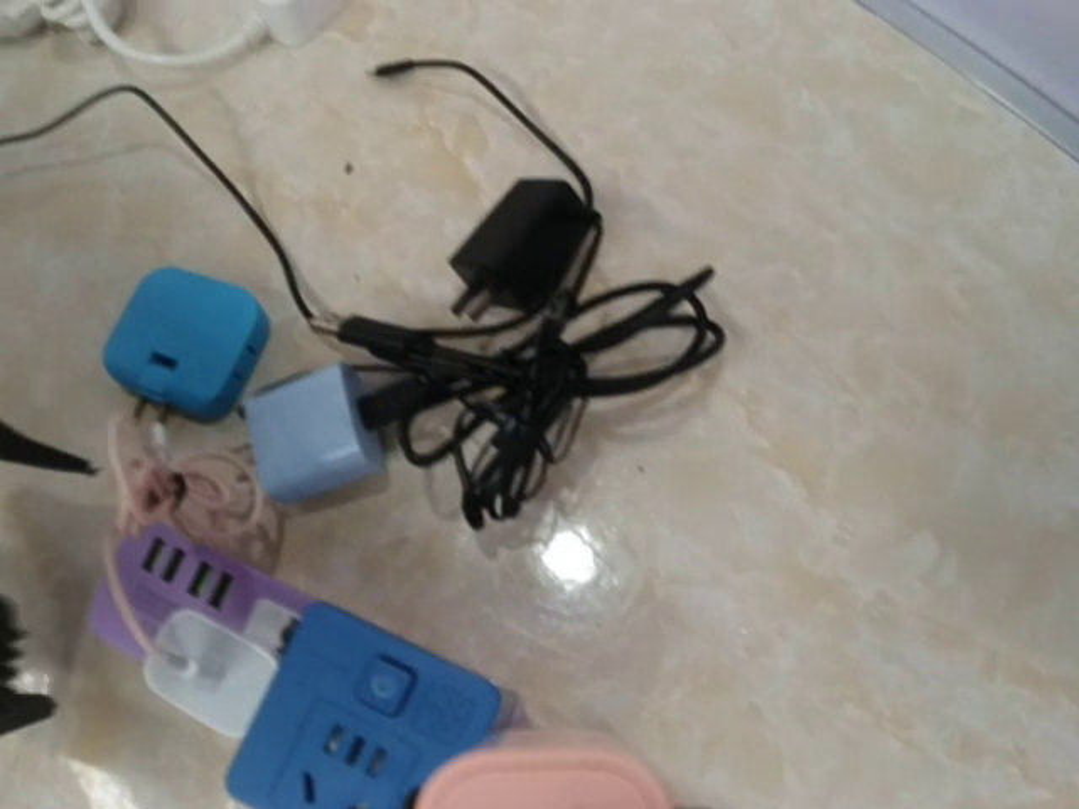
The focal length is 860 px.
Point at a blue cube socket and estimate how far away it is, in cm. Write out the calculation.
Position in the image: (189, 337)
Edge pixels: (156, 403), (218, 280)
Size in pixels = sqrt((218 - 156)^2 + (403 - 280)^2) = 138 px
Physical size ≈ 5.9 cm
Depth = focal length * physical size / size in pixels = 860 * 5.9 / 138 = 36.8 cm
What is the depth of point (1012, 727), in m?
0.277
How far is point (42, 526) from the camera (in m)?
0.339
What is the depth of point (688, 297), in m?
0.318
